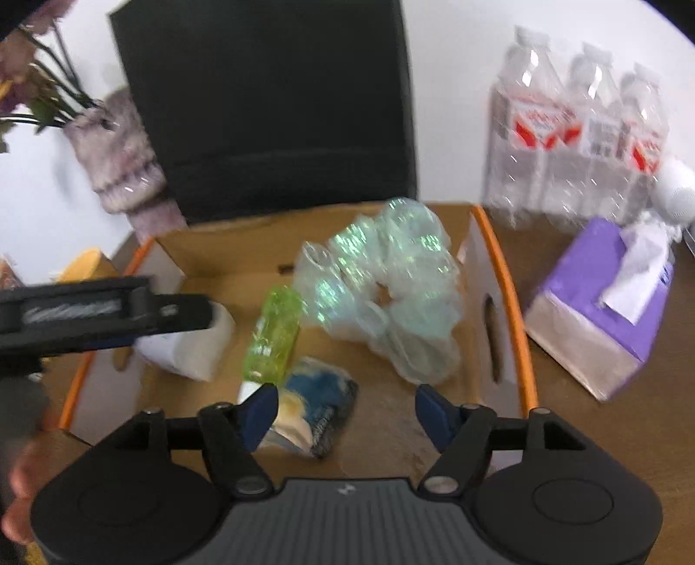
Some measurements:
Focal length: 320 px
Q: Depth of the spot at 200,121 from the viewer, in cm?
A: approx. 22.2 cm
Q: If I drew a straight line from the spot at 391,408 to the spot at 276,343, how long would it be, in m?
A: approx. 0.100 m
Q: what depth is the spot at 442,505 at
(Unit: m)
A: approx. 0.049 m
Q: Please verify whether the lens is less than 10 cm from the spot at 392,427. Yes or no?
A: no
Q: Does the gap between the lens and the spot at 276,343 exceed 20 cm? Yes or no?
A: yes
